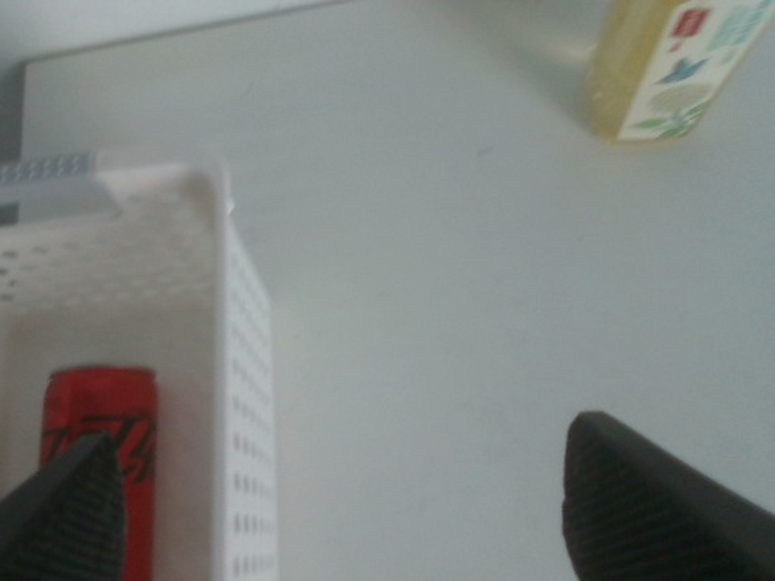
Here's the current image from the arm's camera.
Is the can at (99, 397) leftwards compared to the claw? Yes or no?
Yes.
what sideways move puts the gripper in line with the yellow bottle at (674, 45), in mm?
145 millimetres right.
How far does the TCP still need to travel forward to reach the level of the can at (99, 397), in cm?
20.4 centimetres.
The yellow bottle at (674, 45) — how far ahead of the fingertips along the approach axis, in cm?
23.0 centimetres.
